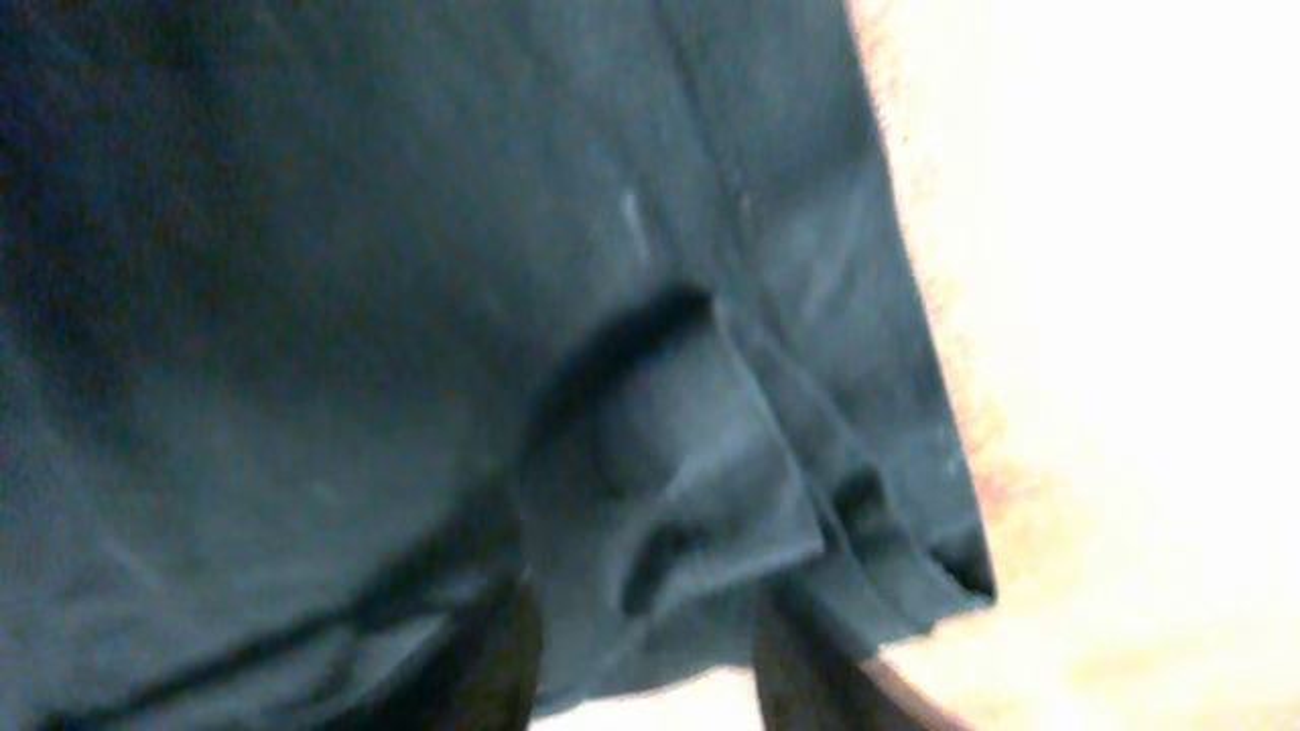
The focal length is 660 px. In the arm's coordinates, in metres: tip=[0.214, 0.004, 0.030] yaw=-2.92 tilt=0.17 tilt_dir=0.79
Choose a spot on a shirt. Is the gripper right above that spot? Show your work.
Shirt: at (368, 305)
Where the gripper would land: (670, 455)
Offset right in the picture ~ -0.060 m
Offset up in the picture ~ 0.024 m
Picture right, in the arm's axes = (cos(yaw), sin(yaw)) = (cos(-2.92), sin(-2.92)) = (-0.976, -0.220)
Picture up, in the arm's axes = (-sin(yaw), cos(yaw)) = (0.220, -0.976)
Move = offset right * picture right + offset up * picture up = -0.060 * (-0.976, -0.220) + 0.024 * (0.220, -0.976) = (0.064, -0.010) m
New position = tip + move = (0.214, 0.004) + (0.064, -0.010) = (0.278, -0.006) m
Length of the move = sqrt(0.064**2 + (-0.010)**2) = 0.065 m
Lined up (within 0.02 m)? 0.065 >= 0.02, so no
